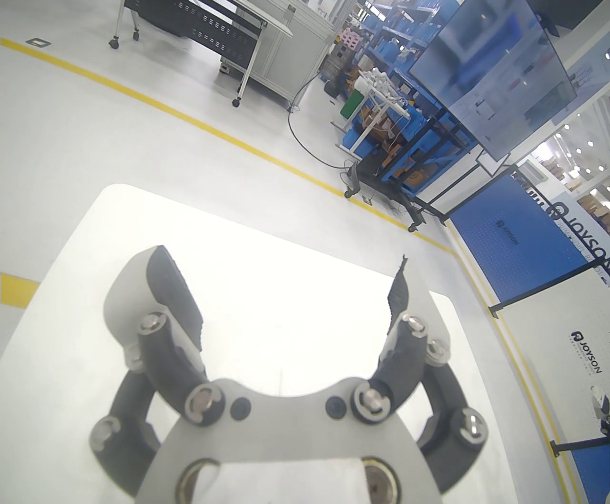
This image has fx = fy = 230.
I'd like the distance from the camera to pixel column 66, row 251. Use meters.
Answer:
0.28 m.
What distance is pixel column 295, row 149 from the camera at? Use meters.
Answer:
2.45 m.
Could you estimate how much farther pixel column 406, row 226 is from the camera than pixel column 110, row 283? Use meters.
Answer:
2.47 m.
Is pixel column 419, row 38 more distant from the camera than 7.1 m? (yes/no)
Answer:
No.
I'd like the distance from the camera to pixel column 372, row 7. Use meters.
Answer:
3.93 m.
